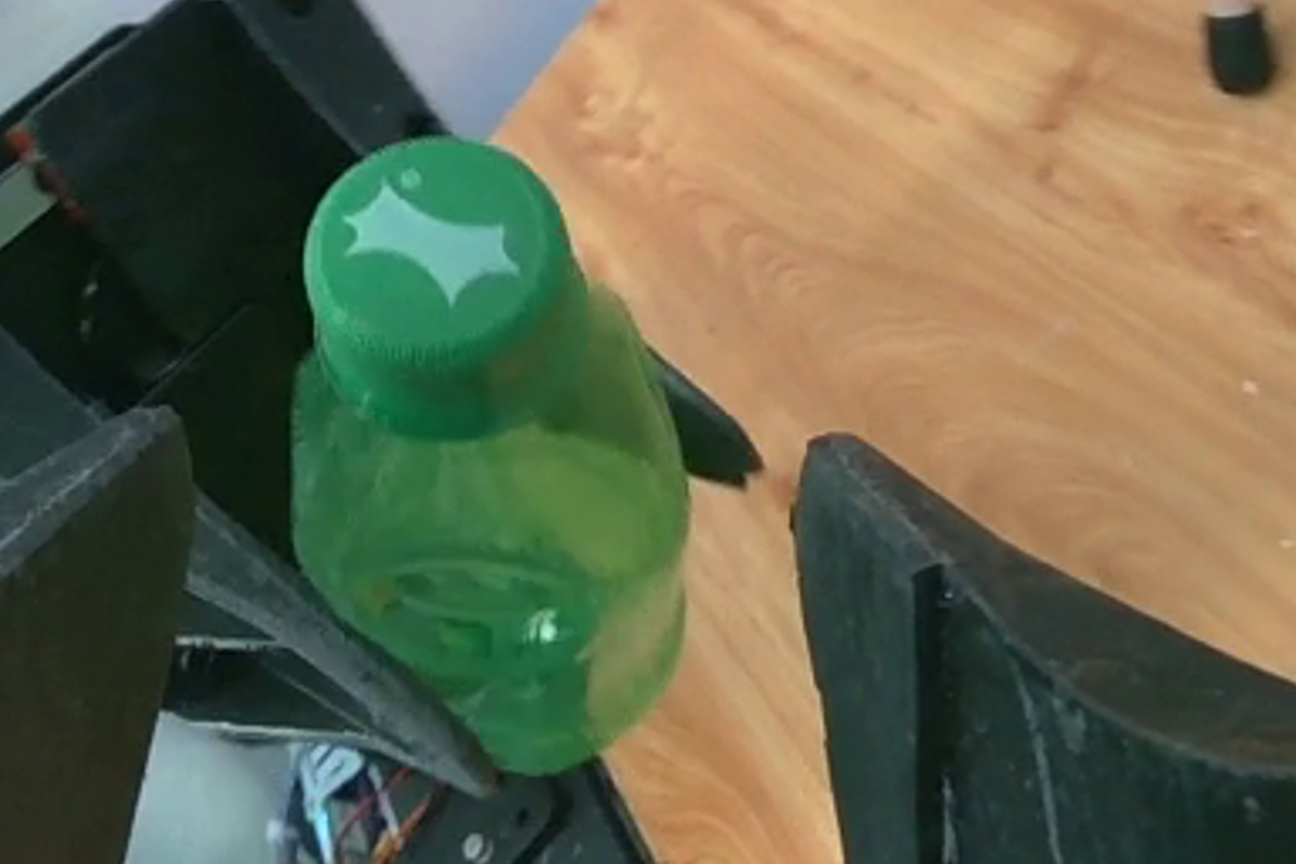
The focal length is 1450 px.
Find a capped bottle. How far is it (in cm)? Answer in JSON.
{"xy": [497, 487], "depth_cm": 17.7}
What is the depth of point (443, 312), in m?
0.154
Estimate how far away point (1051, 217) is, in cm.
48.4
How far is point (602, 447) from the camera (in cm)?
18.2
